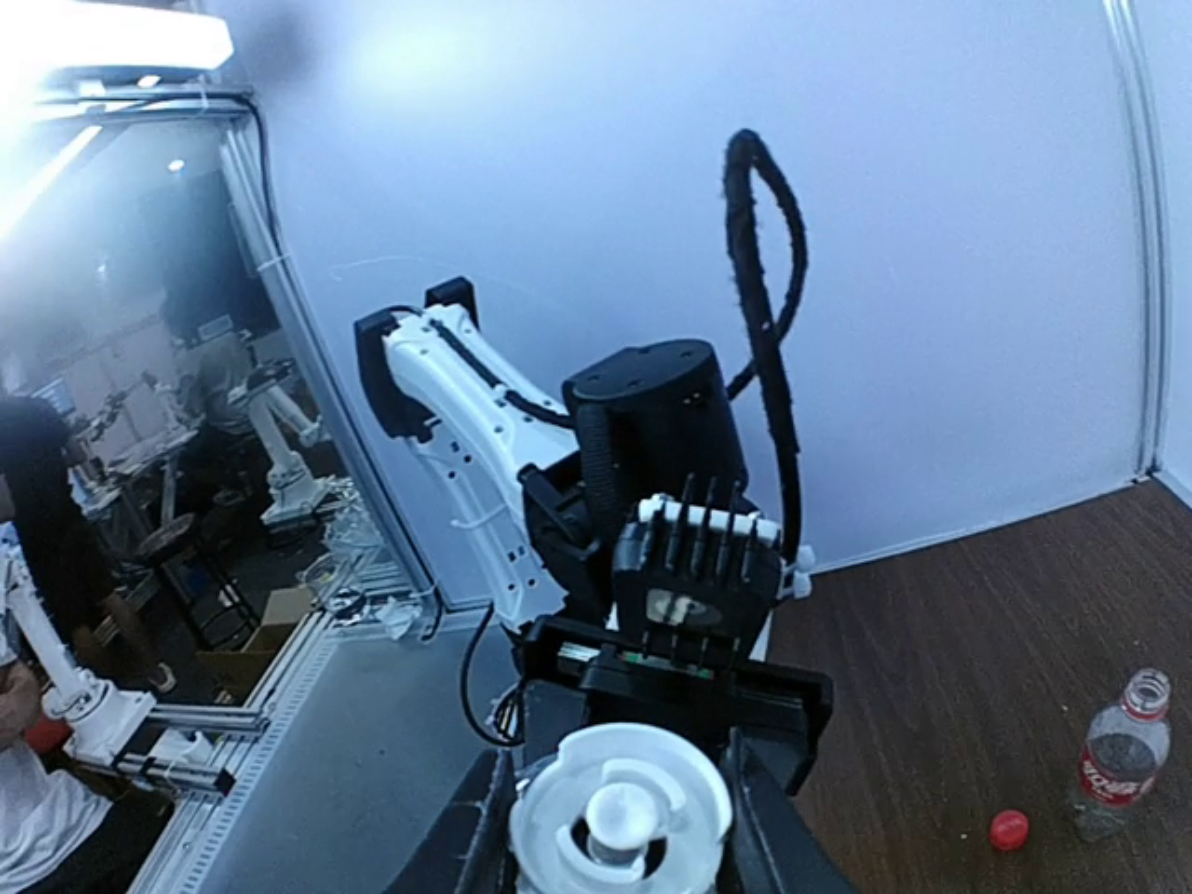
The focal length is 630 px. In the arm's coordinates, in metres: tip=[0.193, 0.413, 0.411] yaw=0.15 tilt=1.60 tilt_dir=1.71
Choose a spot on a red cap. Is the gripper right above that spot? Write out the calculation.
Red cap: pixel (1008, 829)
Spot straight below the gripper: (615, 781)
Gap right in the image ≈ 0.196 m
Gap up in the image ≈ 0.142 m (measured in the arm's xy plane; from this camera angle, the point appears below the landing spot)
Image right, in the arm's axes = (cos(yaw), sin(yaw)) = (cos(0.15), sin(0.15)) = (0.989, 0.149)
Image up, in the arm's axes = (-sin(yaw), cos(yaw)) = (-0.149, 0.989)
Move = gap right × image right + gap up × image up = 0.196 × (0.989, 0.149) + 0.142 × (-0.149, 0.989) = (0.173, 0.170) m
New position = tip + move = (0.193, 0.413) + (0.173, 0.170) = (0.366, 0.583) m
Distance to move = √(0.173² + 0.170²) = 0.243 m
Lined up (within 0.02 m)? 0.243 ≥ 0.02, so no
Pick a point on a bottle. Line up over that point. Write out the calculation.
Bottle: pixel (1103, 805)
Spot straight below the gripper: (615, 781)
Gap right in the image ≈ 0.246 m
Gap up in the image ≈ 0.104 m (measured in the arm's xy plane; from this camera angle, the point appears below the landing spot)
Image right, in the arm's axes = (cos(yaw), sin(yaw)) = (cos(0.15), sin(0.15)) = (0.989, 0.149)
Image up, in the arm's axes = (-sin(yaw), cos(yaw)) = (-0.149, 0.989)
Move = gap right × image right + gap up × image up = 0.246 × (0.989, 0.149) + 0.104 × (-0.149, 0.989) = (0.228, 0.140) m
New position = tip + move = (0.193, 0.413) + (0.228, 0.140) = (0.421, 0.553) m
Distance to move = √(0.228² + 0.140²) = 0.268 m
Lined up already (within 0.02 m)? 0.268 ≥ 0.02, so no
